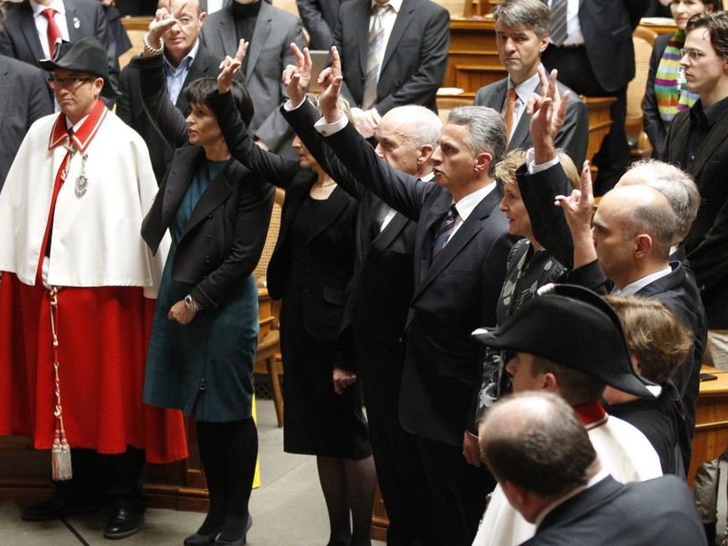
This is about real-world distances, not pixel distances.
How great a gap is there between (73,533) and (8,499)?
0.72m

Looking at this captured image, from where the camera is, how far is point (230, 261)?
7.87 meters

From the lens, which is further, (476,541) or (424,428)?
(424,428)

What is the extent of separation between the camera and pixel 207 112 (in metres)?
7.76

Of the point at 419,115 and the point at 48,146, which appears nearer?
the point at 419,115

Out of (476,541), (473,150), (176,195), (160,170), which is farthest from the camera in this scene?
(160,170)

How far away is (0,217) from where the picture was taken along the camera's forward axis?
8623mm

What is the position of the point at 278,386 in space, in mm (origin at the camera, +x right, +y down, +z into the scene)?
(-434, 577, 11101)

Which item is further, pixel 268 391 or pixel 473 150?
pixel 268 391

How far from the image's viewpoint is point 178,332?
8.05 meters

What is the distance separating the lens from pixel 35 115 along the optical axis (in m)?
10.4

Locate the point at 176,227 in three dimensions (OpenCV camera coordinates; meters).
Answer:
(-0.70, -0.17, 8.10)

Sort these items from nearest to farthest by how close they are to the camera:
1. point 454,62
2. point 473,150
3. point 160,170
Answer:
point 473,150 → point 160,170 → point 454,62

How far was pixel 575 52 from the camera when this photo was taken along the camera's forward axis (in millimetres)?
11595

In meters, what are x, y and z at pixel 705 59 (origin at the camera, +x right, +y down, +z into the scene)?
(1.27, -0.79, 8.09)

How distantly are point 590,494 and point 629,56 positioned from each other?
8.66 meters

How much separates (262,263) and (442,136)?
4695 mm

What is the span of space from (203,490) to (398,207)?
8.04 feet

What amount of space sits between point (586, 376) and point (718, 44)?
13.9 ft

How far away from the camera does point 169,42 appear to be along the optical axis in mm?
10343

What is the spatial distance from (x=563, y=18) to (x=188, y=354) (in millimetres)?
4090

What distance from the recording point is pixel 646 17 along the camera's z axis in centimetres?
1616

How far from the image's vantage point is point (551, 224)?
5.31 meters
